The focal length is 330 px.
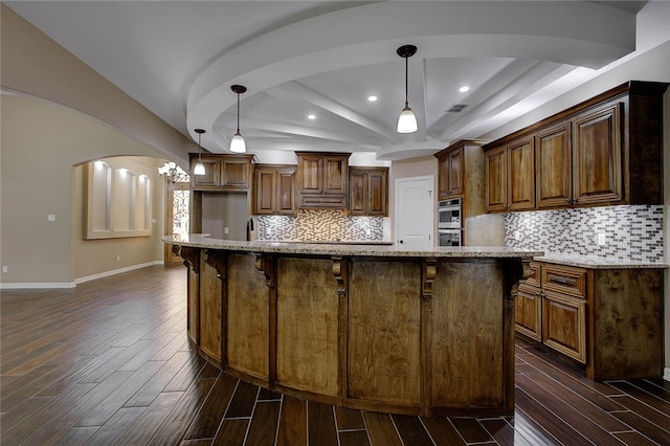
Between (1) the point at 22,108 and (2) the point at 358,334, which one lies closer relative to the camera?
(2) the point at 358,334

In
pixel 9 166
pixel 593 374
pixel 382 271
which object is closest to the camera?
pixel 382 271

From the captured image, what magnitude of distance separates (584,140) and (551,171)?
0.46 m

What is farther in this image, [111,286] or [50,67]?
[111,286]

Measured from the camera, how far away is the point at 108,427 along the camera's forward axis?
196 cm

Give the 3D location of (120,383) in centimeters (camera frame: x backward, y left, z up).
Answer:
(-249, 164, -123)

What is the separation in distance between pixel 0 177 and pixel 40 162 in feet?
2.25

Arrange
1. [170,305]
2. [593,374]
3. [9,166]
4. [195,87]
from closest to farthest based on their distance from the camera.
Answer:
[593,374] → [195,87] → [170,305] → [9,166]

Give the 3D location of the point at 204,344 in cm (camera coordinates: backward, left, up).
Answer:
(-300, 120, -112)

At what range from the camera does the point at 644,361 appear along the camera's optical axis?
265 cm

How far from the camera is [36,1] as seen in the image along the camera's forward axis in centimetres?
235

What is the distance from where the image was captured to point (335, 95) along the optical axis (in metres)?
4.02

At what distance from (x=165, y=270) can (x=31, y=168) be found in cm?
351

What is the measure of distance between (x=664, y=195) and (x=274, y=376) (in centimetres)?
341

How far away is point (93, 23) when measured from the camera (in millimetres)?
2586

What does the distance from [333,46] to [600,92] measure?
8.71 feet

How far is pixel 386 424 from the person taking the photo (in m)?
1.99

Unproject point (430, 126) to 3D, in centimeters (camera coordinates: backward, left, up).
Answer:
(-507, -149, 151)

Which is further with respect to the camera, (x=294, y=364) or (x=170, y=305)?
(x=170, y=305)

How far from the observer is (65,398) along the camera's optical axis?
7.45 feet

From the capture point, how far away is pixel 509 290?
207cm

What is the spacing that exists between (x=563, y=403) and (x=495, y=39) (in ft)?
8.55

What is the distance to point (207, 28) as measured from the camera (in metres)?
2.64
